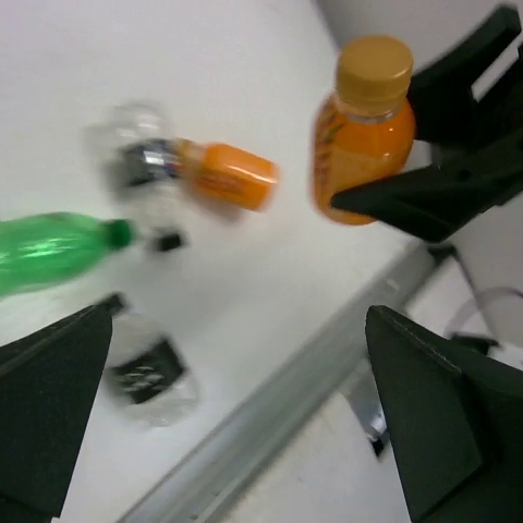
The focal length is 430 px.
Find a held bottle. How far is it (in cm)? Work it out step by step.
Pixel: (364, 131)
Opposite edges: (332, 220), (397, 40)
Size in the image = √((397 − 332)² + (220 − 40)²) = 191 px
True size ≈ 10.9 cm
Depth = focal length × true size ÷ size in the image = 430 × 10.9 ÷ 191 = 24.5 cm
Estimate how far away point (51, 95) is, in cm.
42.8
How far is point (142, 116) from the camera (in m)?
0.422
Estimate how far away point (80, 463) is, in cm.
38.2
